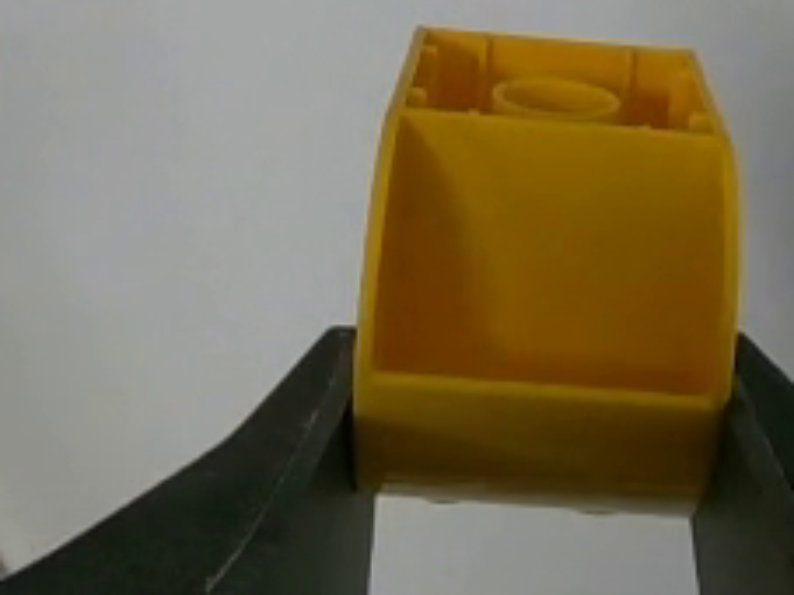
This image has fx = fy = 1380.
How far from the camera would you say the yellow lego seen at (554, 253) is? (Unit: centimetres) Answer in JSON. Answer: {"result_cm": 11.8}
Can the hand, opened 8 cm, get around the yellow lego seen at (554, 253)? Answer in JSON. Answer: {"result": true}
